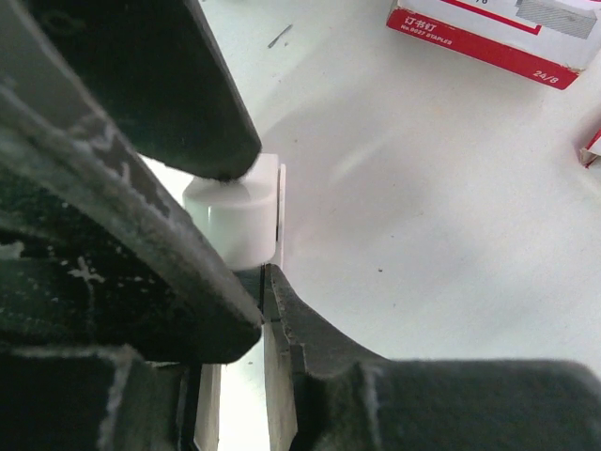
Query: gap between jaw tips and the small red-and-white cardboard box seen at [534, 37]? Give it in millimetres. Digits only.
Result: 128
